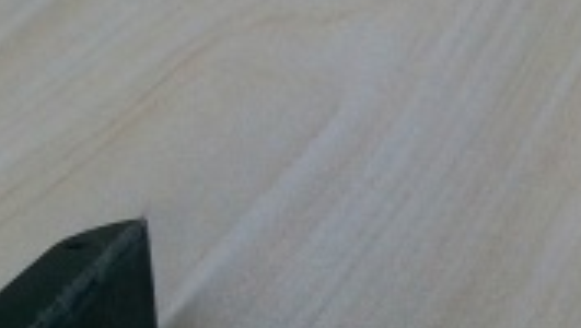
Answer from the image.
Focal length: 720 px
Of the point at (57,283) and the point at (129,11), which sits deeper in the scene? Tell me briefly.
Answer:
The point at (129,11) is further away.
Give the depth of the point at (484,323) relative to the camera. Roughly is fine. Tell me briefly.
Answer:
About 102 mm from the camera.
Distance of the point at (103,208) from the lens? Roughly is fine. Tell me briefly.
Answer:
119 mm from the camera.
